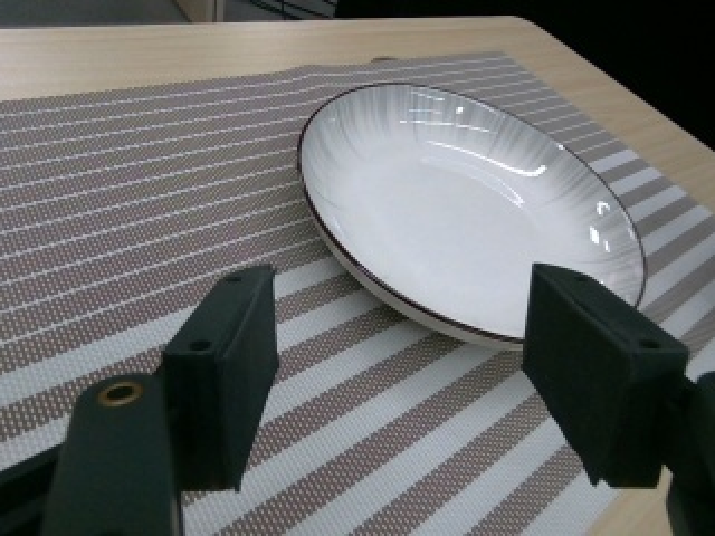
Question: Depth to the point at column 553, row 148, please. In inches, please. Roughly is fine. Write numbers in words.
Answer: twelve inches

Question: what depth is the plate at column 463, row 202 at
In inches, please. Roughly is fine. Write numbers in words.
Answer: eleven inches

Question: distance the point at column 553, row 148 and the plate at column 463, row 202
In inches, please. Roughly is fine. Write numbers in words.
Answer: three inches

